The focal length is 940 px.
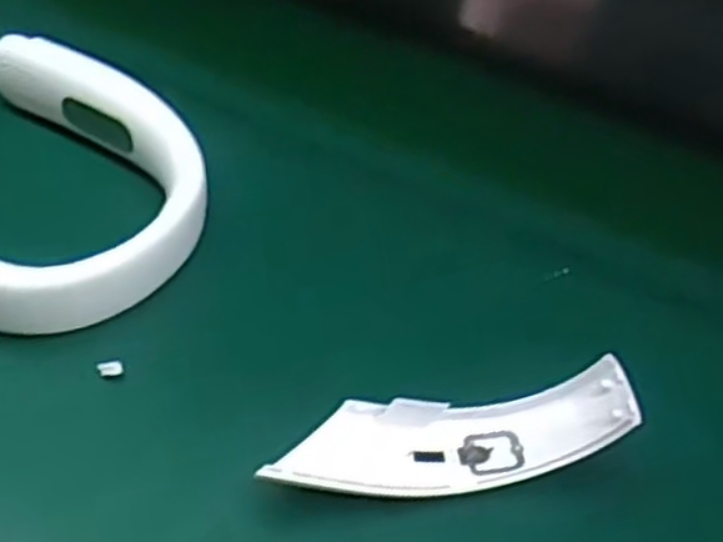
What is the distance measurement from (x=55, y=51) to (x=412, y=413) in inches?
12.89

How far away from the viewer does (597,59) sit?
2113 millimetres

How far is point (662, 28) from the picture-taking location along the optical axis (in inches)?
74.89

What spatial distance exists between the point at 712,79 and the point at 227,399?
5.125ft

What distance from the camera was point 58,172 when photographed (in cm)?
65.6

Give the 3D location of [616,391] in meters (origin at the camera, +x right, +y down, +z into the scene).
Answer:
(0.124, 0.059, 0.465)

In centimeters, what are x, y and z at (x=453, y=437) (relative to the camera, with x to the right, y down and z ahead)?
(4.7, 8.6, 48.6)

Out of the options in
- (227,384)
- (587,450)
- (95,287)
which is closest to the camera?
(587,450)

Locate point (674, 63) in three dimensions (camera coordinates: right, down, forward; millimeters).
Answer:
(625, -416, 1902)

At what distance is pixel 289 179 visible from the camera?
652mm

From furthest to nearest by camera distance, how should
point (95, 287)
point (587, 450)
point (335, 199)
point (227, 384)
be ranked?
1. point (335, 199)
2. point (227, 384)
3. point (95, 287)
4. point (587, 450)

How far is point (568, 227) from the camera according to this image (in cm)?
62.8

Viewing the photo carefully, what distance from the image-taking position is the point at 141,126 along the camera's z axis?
56.5cm

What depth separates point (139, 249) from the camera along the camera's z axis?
1.697ft

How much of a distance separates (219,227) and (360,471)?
237mm

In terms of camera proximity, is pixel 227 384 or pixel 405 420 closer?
pixel 405 420

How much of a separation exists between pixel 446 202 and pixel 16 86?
0.974ft

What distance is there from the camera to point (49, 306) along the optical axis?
0.497 m

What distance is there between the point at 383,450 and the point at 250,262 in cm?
20.3

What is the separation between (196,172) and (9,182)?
0.185m

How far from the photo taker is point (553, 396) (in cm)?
48.4

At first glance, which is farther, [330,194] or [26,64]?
[330,194]

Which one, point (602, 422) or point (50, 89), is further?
point (50, 89)
